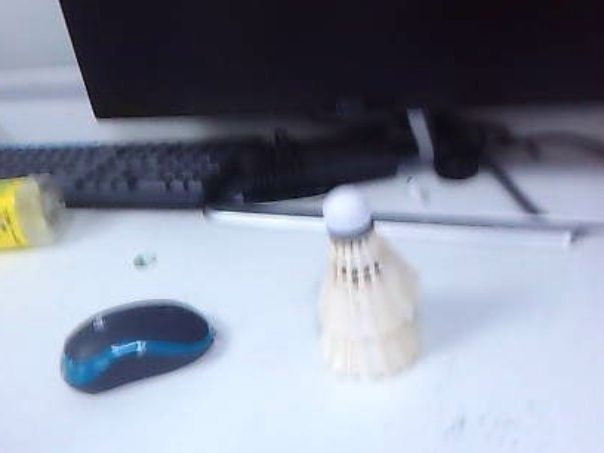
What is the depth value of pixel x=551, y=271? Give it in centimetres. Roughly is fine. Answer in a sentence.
The distance from the camera to pixel x=551, y=271 is 46 centimetres.
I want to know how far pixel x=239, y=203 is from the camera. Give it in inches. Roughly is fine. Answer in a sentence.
Measured from the camera, pixel x=239, y=203 is 24 inches away.
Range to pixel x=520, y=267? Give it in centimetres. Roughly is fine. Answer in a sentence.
The depth of pixel x=520, y=267 is 47 centimetres.
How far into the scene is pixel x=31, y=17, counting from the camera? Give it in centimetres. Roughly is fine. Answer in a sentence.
The estimated depth of pixel x=31, y=17 from the camera is 76 centimetres.
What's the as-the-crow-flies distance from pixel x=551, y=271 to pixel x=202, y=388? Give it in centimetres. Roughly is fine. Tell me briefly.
Straight-line distance, pixel x=551, y=271 to pixel x=202, y=388: 25 centimetres.
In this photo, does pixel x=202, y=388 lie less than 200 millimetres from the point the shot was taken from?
nope
